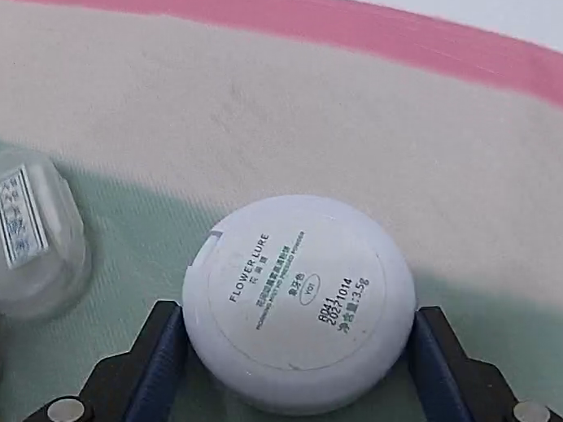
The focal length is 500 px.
required jaw opening for the round white compact at (297, 292) ... 2.0 in
